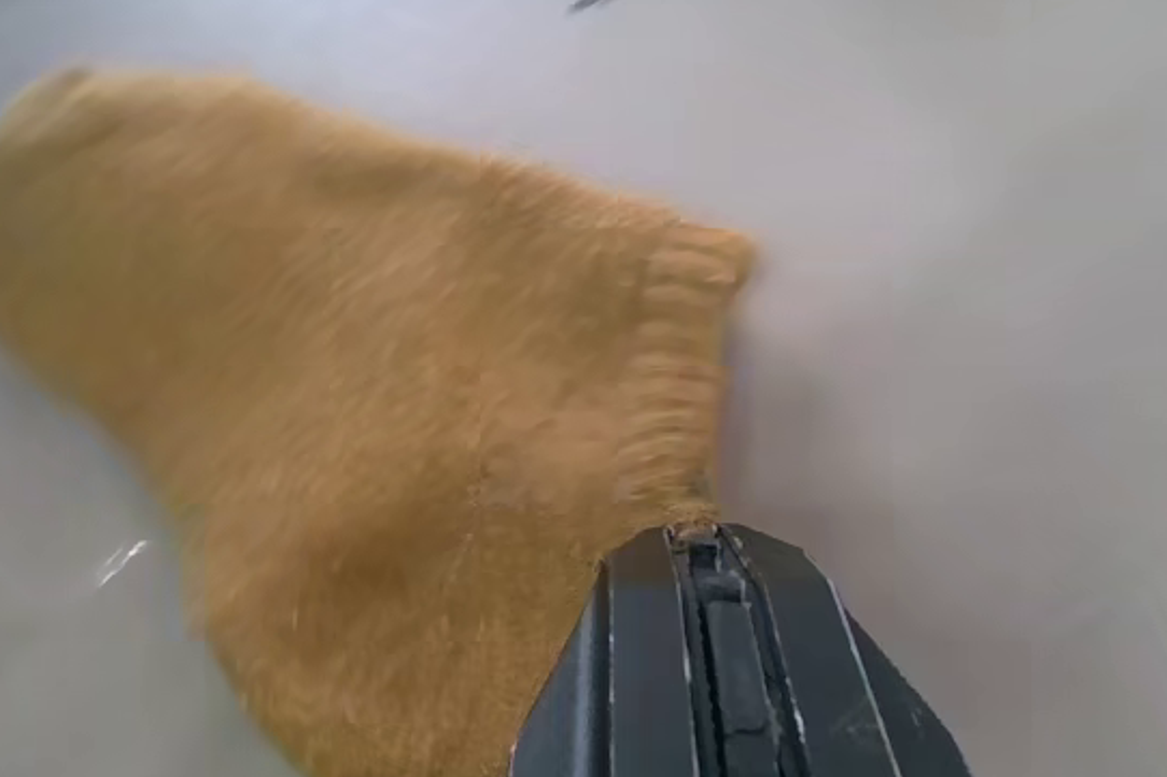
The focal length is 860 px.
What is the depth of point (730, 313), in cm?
12.9
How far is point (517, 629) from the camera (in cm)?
10.5
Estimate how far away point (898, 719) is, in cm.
6.3
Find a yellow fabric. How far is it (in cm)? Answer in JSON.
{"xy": [405, 373], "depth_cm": 12.4}
